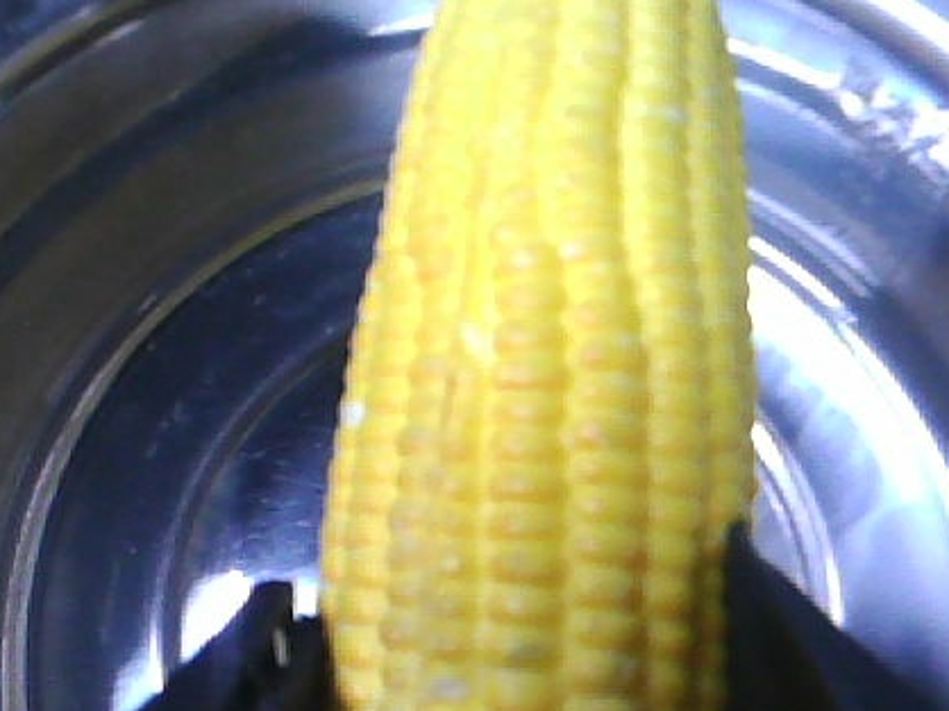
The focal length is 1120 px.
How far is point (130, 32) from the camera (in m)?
0.189
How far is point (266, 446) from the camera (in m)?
0.231
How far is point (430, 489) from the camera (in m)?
0.100
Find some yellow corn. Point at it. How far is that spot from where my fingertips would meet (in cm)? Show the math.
Where the fingertips would meet: pixel (523, 657), depth: about 11.7 cm
Yellow corn: pixel (539, 478), depth: about 9.7 cm
Forward = object depth - fingertip depth = 9.7 - 11.7 = -2.0 cm
Right of the fingertips: about 0.1 cm
Down from the fingertips: about -2.1 cm
Total distance = sqrt(forward^2 + right^2 + down^2) = sqrt((-2.0)^2 + 0.1^2 + (-2.1)^2) = 2.9 cm
